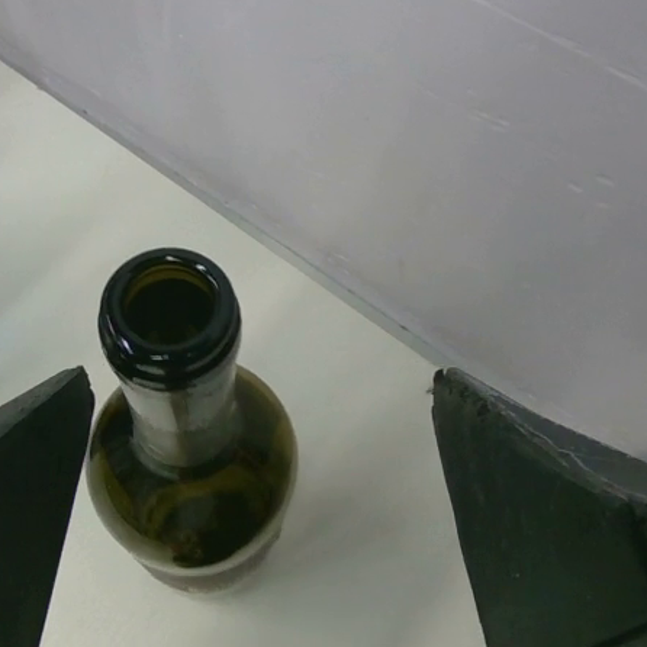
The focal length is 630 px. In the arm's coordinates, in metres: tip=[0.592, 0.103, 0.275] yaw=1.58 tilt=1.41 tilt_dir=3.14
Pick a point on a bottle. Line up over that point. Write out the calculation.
Bottle: pixel (193, 440)
Where the gripper would land: (248, 440)
Error right in the image ≈ -0.015 m
Error up in the image ≈ -0.010 m
Image right, in the arm's axes = (cos(yaw), sin(yaw)) = (cos(1.58), sin(1.58)) = (-0.009, 1.000)
Image up, in the arm's axes = (-sin(yaw), cos(yaw)) = (-1.000, -0.009)
Move = error right × image right + error up × image up = -0.015 × (-0.009, 1.000) + (-0.010) × (-1.000, -0.009) = (0.010, -0.015) m
Target = tip + move = (0.592, 0.103) + (0.010, -0.015) = (0.602, 0.088) m
Length of the move = √(0.010² + (-0.015)²) = 0.018 m
Lined up before the move (within 0.02 m)? 0.018 < 0.02, so yes
